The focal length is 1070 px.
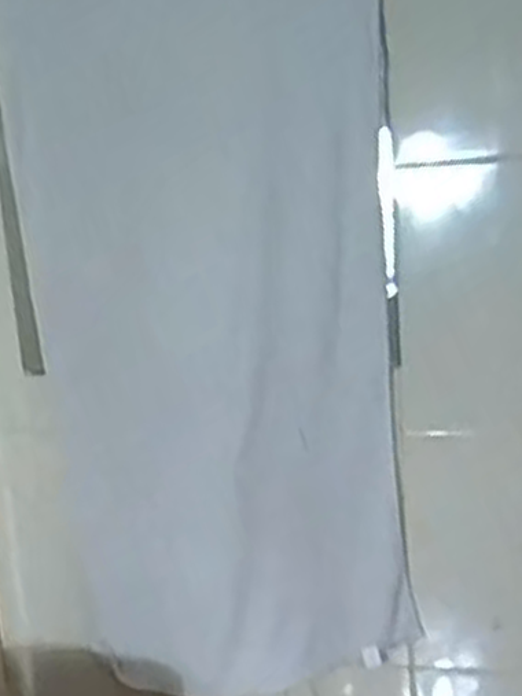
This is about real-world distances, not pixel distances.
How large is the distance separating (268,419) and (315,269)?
0.815 feet

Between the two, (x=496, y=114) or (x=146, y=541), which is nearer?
(x=496, y=114)

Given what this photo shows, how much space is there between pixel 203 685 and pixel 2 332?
27.70 inches

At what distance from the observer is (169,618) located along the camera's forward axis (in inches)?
72.45

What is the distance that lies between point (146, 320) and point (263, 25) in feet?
1.61

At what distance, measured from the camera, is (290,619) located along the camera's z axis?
69.70 inches

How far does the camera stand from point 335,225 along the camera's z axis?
1622 mm

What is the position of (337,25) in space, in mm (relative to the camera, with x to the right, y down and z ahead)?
(108, -449, 1544)

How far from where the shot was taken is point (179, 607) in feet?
6.01

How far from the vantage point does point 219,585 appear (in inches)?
70.87

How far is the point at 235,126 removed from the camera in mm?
1616

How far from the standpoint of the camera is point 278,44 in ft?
5.13

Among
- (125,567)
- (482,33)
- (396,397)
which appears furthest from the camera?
(125,567)

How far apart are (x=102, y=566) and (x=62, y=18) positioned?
0.90 meters

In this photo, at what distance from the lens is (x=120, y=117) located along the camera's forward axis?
5.521ft

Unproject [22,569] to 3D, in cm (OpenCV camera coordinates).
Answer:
(-43.3, 40.2, 192.3)

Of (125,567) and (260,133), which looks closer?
(260,133)

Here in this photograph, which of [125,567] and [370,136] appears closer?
[370,136]

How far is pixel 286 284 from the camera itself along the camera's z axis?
5.380 ft

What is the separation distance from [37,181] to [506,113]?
0.74 metres

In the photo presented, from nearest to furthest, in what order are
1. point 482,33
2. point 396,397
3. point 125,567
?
point 482,33 → point 396,397 → point 125,567

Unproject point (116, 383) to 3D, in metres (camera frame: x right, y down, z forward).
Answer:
(-0.242, 0.061, 1.797)

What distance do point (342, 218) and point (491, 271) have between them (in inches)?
9.21
